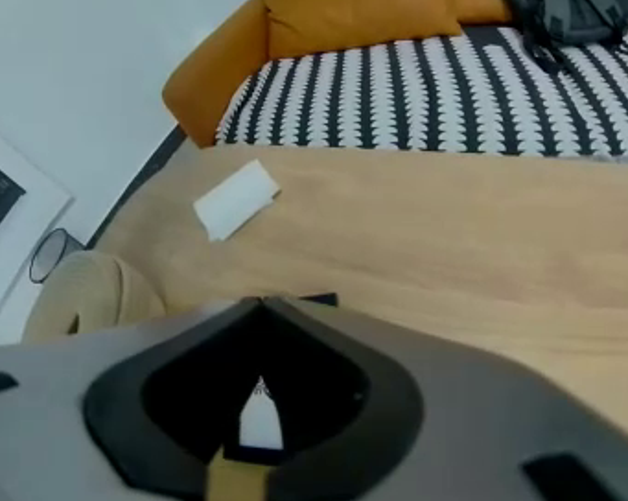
Q1. How much distance separates the camera from the point at (398, 146)? Answer in cm. Reply in plain English.
A1. Estimated at 45.4 cm.

Q2. What's the depth to the point at (11, 70)? Answer in cm. Reply in plain English.
A2. Depth: 48.4 cm.

Q3. closer to camera: the point at (229, 282) or the point at (81, 212)? Reply in plain English.
A3. The point at (229, 282) is closest.

Q4. From where this photo was taken, how far away is the point at (142, 245)? Answer in cm. Reply in plain English.
A4. 39.5 cm or so.

Q5. What's the range from the camera to the point at (398, 262)? Answer in cm. Reply in plain English.
A5. That's 28.8 cm.

Q6. How far back from the lens is the point at (430, 242)? Answer in cm. Reply in plain English.
A6. 28.6 cm, roughly.

Q7. Give the 3D distance separating the point at (81, 212) and the point at (430, 242). Answer in cm. Reply in plain English.
A7. Roughly 130.3 cm in a straight line.

